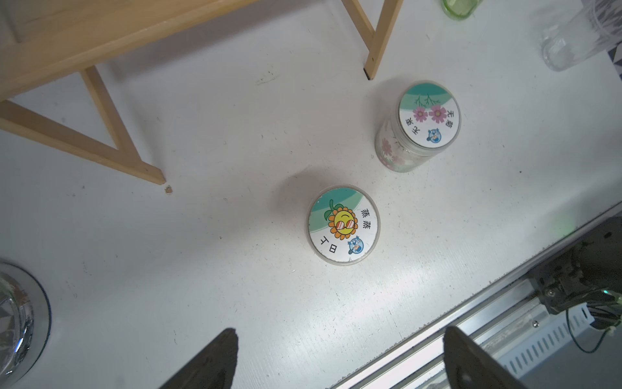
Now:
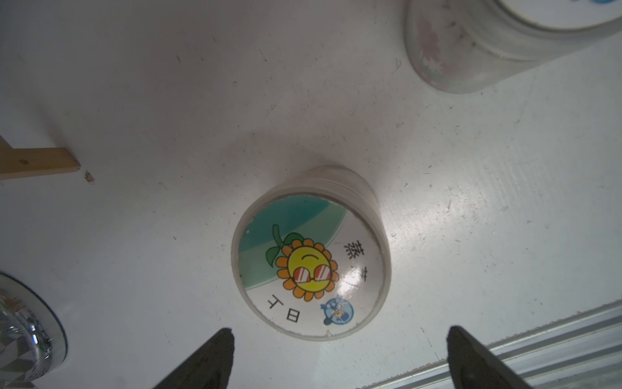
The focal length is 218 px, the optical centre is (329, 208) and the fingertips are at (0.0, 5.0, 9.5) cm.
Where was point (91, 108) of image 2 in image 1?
[193, 150]
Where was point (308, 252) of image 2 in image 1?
[345, 213]
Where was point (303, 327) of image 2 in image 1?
[337, 256]
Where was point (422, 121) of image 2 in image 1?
[384, 182]
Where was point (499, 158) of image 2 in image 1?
[419, 203]
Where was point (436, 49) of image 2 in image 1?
[390, 150]
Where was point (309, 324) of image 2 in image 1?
[341, 254]
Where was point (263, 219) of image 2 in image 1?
[326, 196]
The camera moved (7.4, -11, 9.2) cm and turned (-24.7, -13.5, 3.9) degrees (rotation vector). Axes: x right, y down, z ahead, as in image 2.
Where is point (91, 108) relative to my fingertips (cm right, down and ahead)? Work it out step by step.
Same point in image 1: (193, 150)
Lens distortion: small
With the camera's turn undone = (193, 150) rotated by (24.7, 13.5, -3.9) degrees = (229, 54)
Shift in x = 229 - 91 = 138 px
Pixels from centre = 229 - 329 = -100 px
Depth = (focal length * move right - pixels from centre * move ahead) / shift = (218 * 7.4 - (-100) * 9.2) / 138 = (1613.2 - (-920)) / 138 = 2533.2 / 138 = 18.4 cm
Right of the camera ≈ -20.1 cm
Down from the camera ≈ -7.9 cm
From the fingertips = (right, down, depth) - fingertips = (-20.1, -7.9, 18.4) - (0.0, 5.0, 9.5) = (-20.1, -12.9, 8.9) cm
Between the fingers? no
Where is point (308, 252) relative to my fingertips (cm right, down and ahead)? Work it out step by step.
Same point in image 1: (345, 213)
Lens distortion: small
With the camera's turn undone = (345, 213) rotated by (24.7, 13.5, -3.9) degrees = (400, 108)
Shift in y = 108 - 252 = -144 px
Pixels from centre = 108 - 208 = -100 px
Depth = (focal length * move down - pixels from centre * move ahead) / shift = (218 * (-11) - (-100) * 9.2) / (-144) = (-2398 - (-920)) / (-144) = -1478 / (-144) = 10.3 cm
Right of the camera ≈ -1.0 cm
Down from the camera ≈ 1.9 cm
From the fingertips = (right, down, depth) - fingertips = (-1.0, 1.9, 10.3) - (0.0, 5.0, 9.5) = (-1.0, -3.1, 0.8) cm
Between the fingers? no
